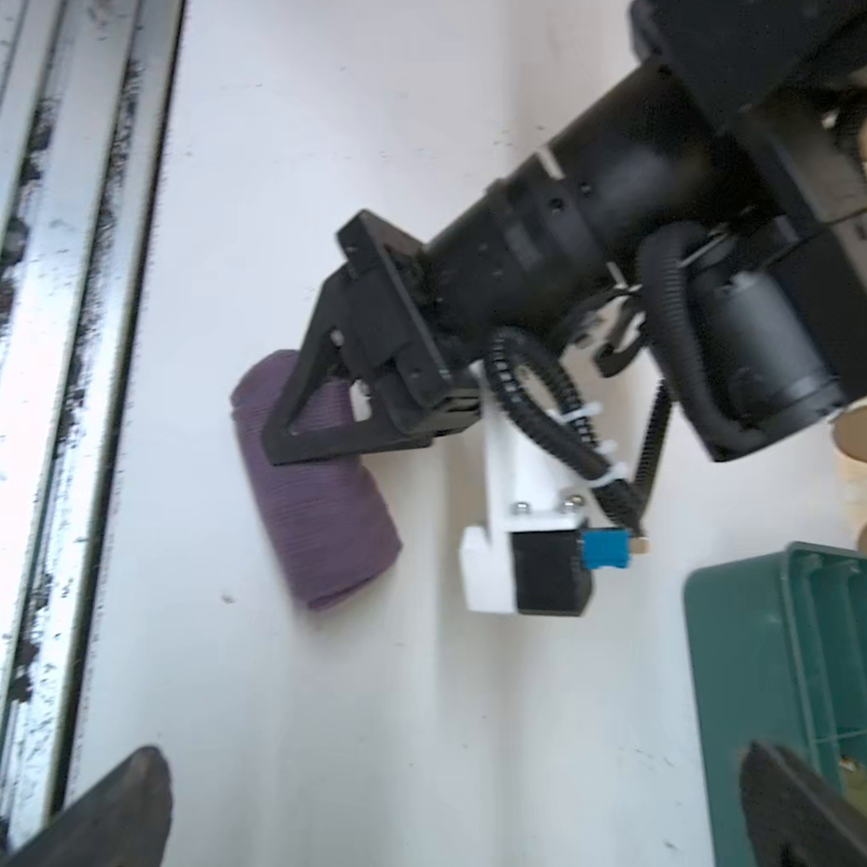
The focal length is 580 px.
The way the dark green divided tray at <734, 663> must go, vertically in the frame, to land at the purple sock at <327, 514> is up.
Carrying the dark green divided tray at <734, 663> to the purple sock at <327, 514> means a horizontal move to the left in the frame.
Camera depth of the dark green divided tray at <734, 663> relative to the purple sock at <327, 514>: farther.
